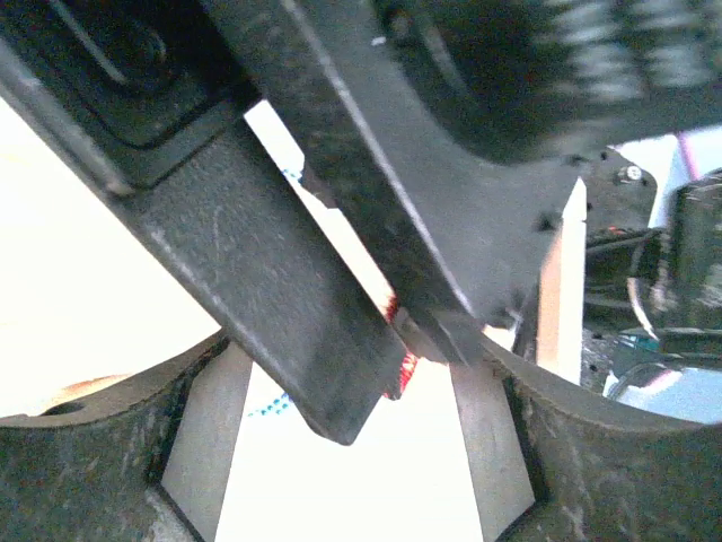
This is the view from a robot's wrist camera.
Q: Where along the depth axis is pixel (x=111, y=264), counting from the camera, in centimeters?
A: 16.8 cm.
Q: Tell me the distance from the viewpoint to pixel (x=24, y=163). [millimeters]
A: 161 mm.
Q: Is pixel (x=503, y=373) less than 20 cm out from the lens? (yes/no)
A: Yes.
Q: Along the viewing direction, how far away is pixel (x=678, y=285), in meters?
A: 0.191 m.
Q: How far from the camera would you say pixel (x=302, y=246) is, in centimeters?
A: 6.6 cm.
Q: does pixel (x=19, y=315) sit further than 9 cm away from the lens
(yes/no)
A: Yes.
